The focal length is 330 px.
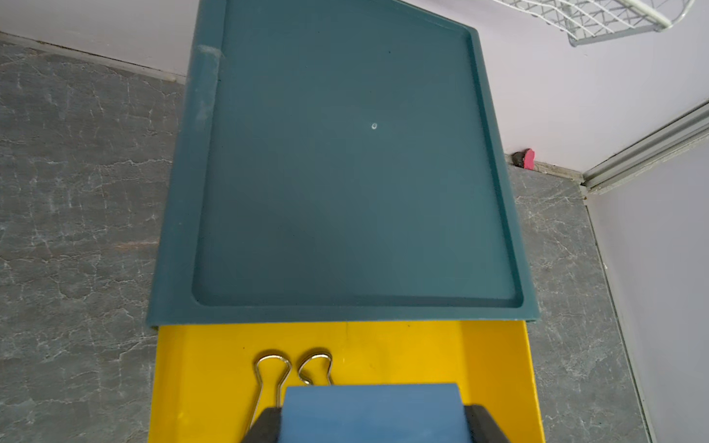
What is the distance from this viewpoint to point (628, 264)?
0.56 m

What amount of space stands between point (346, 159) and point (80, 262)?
0.29 m

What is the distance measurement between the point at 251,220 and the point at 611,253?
67.6cm

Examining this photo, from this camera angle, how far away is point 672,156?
52.7cm

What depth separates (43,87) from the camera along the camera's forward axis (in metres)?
0.35

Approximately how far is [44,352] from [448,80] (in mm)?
374

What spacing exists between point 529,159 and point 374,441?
0.60 meters

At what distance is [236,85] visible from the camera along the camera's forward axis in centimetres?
16.1

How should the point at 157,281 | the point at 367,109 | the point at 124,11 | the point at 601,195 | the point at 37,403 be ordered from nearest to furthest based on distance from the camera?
the point at 157,281
the point at 367,109
the point at 37,403
the point at 124,11
the point at 601,195

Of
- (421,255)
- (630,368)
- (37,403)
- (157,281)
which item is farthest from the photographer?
(630,368)

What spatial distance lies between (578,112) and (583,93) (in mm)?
39

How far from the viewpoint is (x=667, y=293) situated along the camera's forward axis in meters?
0.50

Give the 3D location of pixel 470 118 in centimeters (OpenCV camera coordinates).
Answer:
(7.7, -6.3, 21.6)

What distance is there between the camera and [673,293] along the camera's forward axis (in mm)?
496

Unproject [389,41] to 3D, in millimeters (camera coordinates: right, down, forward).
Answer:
(23, -107, 214)

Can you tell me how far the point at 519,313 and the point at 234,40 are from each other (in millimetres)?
197

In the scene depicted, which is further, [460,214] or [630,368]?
[630,368]

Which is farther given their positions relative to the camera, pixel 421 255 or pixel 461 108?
pixel 461 108

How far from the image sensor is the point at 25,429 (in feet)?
0.83

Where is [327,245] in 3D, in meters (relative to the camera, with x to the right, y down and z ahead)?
(-0.012, 0.010, 0.147)

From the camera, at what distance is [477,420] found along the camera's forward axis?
0.262 ft

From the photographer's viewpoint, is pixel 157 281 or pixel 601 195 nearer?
pixel 157 281

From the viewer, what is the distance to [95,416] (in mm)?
269
